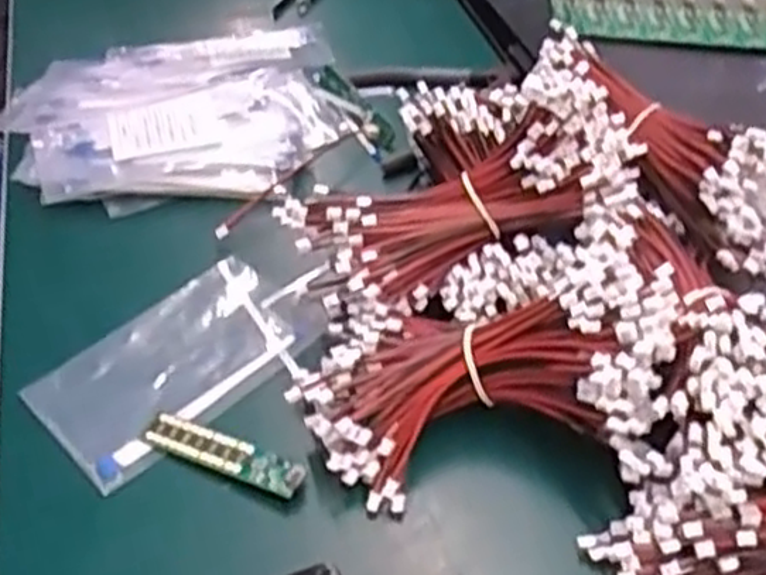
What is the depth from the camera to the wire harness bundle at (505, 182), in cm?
48.0
